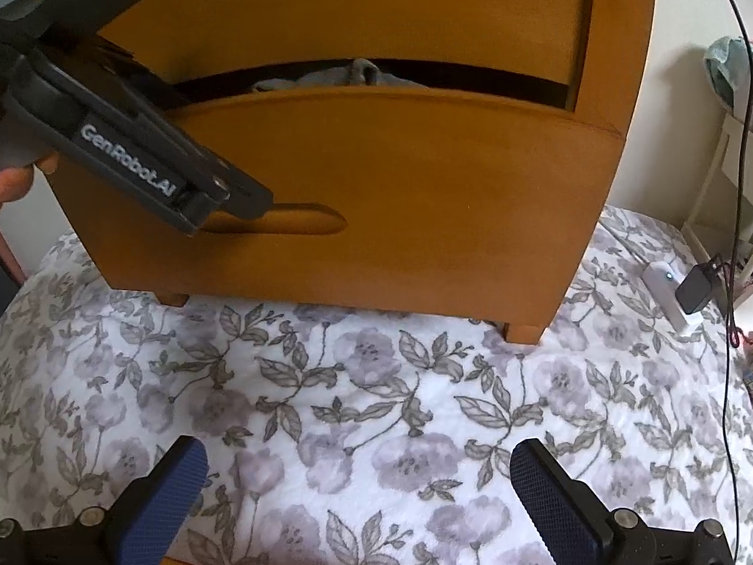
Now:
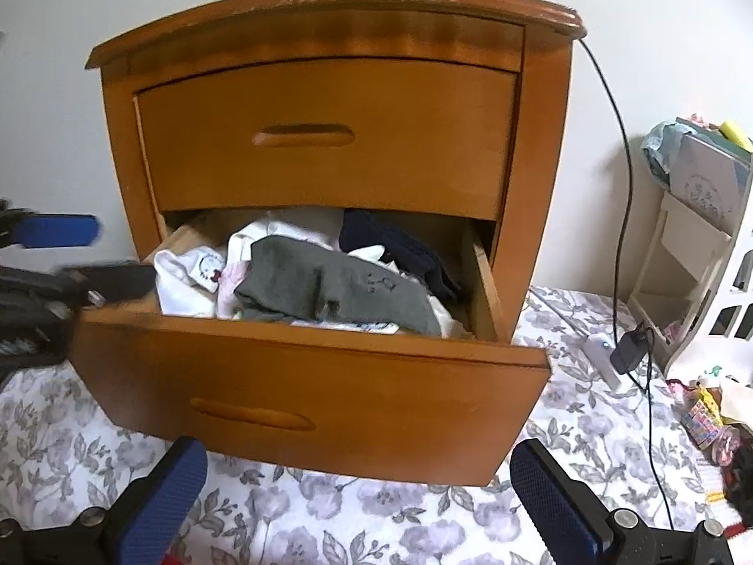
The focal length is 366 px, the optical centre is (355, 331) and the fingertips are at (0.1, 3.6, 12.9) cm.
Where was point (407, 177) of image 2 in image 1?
[440, 14]
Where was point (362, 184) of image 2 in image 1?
[372, 25]
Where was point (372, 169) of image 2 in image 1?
[385, 6]
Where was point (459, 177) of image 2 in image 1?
[514, 20]
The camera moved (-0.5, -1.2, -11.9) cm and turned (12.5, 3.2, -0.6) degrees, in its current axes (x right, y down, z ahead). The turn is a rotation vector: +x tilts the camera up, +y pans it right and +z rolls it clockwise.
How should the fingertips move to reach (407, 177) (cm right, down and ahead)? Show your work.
Same point in image 1: (440, 14)
Lens distortion: too large to triangulate
Depth: about 31.7 cm
Right of the camera: about 4.9 cm
Down from the camera: about -14.3 cm
Offset = (right, down, depth) - fingertips = (4.9, -14.3, 31.7) - (0.1, 3.6, 12.9) = (4.8, -17.9, 18.8) cm
Between the fingers? no
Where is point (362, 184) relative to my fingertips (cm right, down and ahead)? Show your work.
Same point in image 1: (372, 25)
Lens distortion: too large to triangulate
Depth: about 32.8 cm
Right of the camera: about 0.6 cm
Down from the camera: about -14.0 cm
Offset = (right, down, depth) - fingertips = (0.6, -14.0, 32.8) - (0.1, 3.6, 12.9) = (0.5, -17.6, 19.9) cm
Between the fingers? no
